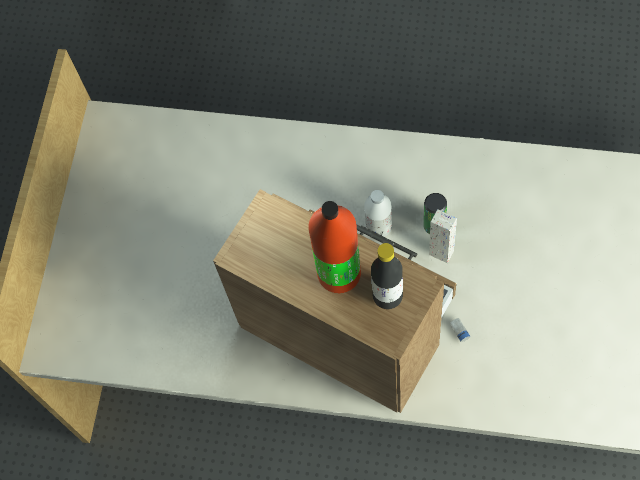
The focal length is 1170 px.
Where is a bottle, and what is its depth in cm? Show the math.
Location: (378, 213)
Opposite edges: (365, 214), (391, 212)
Span in the image = √((391 - 365)² + (214 - 212)²) = 26 px
Physical span ≈ 6.2 cm
Distance = focal length · physical span / span in the image = 1170 · 6.2 / 26 = 279.0 cm
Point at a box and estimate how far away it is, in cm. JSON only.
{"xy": [442, 236], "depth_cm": 265.9}
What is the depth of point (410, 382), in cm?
256.7
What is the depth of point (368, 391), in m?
2.626
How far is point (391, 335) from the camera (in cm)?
230.6
